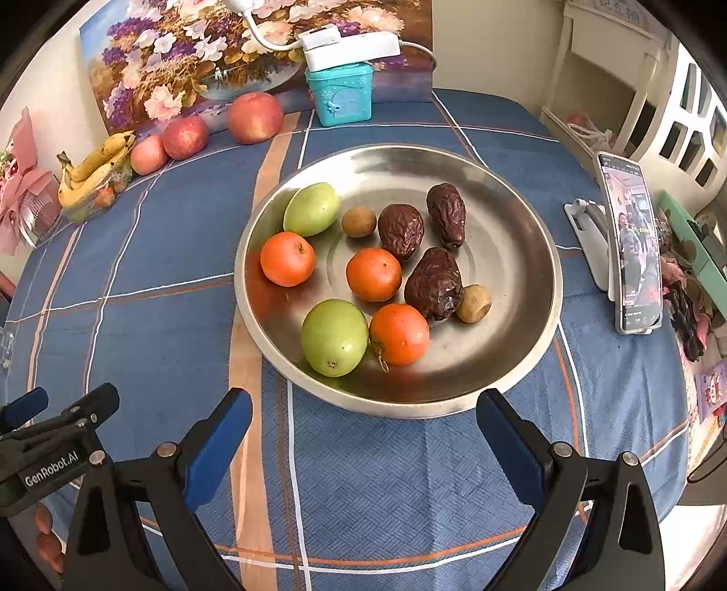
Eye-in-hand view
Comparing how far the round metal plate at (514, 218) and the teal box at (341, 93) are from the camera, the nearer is the round metal plate.
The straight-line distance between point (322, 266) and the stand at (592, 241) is 0.258 m.
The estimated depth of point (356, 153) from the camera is 0.221 m.
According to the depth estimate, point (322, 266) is 0.205 m from the camera.
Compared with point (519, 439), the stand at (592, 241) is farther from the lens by 0.129 m.
